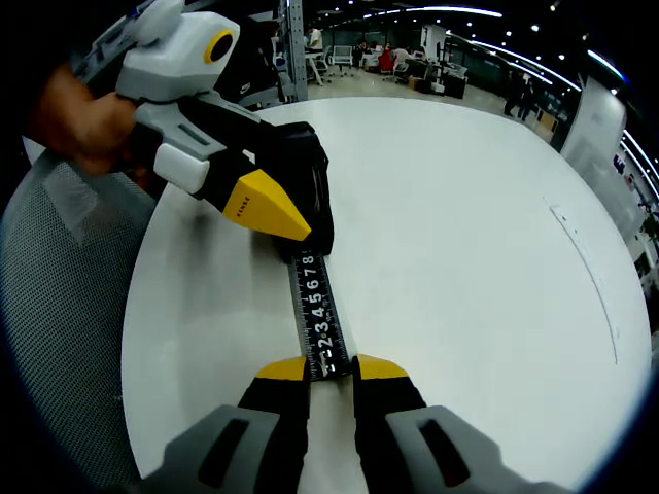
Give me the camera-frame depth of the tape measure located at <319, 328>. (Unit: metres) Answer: About 0.123 meters
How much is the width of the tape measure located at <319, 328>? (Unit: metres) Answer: About 0.025 meters
